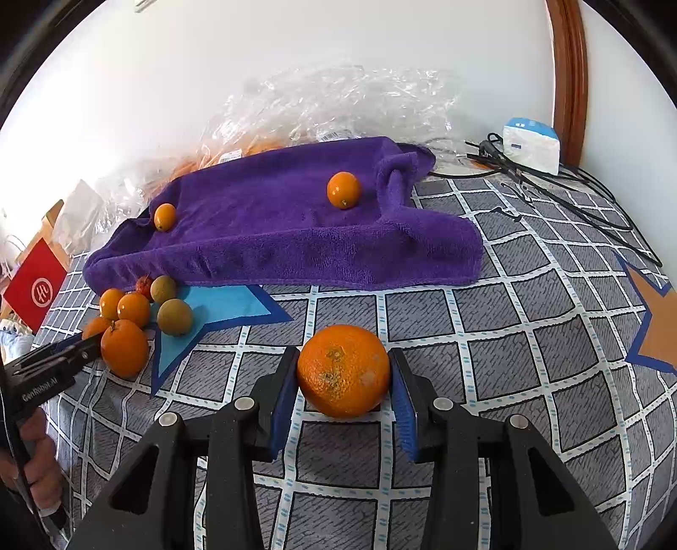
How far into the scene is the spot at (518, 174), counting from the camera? approximately 24.1 cm
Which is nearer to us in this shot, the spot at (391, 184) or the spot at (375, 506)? the spot at (375, 506)
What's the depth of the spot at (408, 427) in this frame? approximately 7.2 cm
